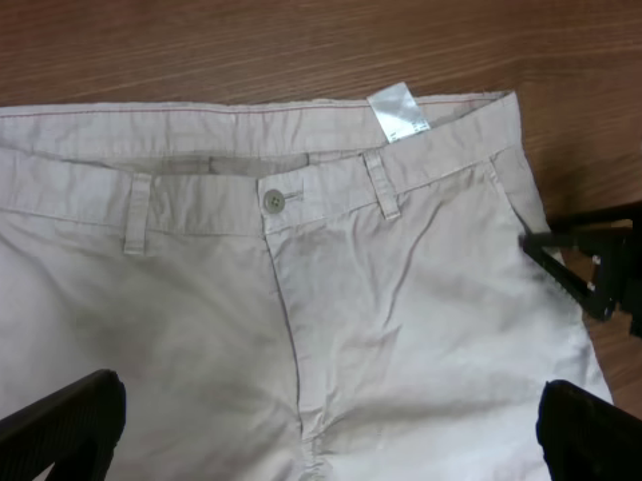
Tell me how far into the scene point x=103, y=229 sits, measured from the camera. The camera is separated from point x=103, y=229 by 30.3 centimetres.
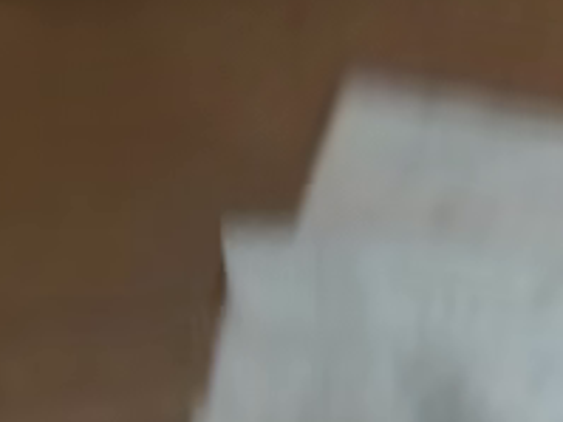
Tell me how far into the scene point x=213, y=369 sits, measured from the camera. The camera is separated from point x=213, y=369 by 24.7 centimetres.
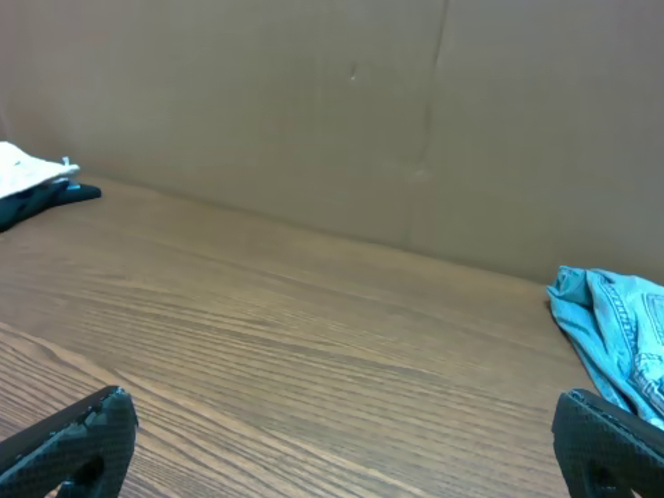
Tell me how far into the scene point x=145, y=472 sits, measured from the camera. The camera is separated from point x=145, y=472 by 28.9 centimetres.
